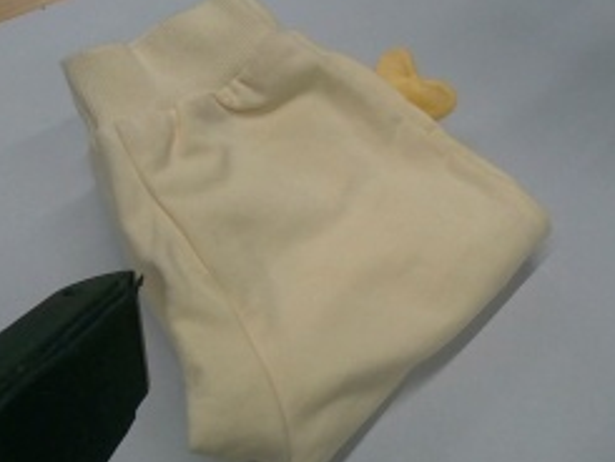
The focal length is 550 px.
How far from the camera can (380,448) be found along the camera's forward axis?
0.20m

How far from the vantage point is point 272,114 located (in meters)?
0.25

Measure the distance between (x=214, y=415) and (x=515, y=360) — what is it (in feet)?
0.42

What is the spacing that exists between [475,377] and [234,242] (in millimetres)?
113

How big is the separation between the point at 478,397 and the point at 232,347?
10.3 cm

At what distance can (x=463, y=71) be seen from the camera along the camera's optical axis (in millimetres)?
345

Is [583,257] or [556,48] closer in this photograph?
[583,257]

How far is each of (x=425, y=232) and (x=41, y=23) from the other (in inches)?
11.08

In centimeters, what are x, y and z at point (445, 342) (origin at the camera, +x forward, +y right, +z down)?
(21.2, 5.5, 4.5)

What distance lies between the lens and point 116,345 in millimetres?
81

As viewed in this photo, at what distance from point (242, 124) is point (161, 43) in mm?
47

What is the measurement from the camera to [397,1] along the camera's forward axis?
39.0 cm

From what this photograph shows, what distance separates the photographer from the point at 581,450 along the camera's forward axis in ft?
0.66

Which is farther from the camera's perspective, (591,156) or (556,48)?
(556,48)

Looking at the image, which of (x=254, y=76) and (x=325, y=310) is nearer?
(x=325, y=310)

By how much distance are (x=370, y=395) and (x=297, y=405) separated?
3.0 centimetres

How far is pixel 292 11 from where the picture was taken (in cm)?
37.6

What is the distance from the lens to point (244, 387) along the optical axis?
179mm

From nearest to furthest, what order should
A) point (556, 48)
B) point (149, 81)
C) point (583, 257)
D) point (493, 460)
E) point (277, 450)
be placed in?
point (277, 450) < point (493, 460) < point (149, 81) < point (583, 257) < point (556, 48)

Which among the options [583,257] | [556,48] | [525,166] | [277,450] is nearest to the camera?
[277,450]

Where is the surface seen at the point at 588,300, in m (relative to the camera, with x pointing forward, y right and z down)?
(0.244, 0.132, 0.032)

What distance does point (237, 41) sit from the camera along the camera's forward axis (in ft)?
0.80

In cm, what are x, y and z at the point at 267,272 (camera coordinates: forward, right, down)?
(21.1, -1.5, 1.6)
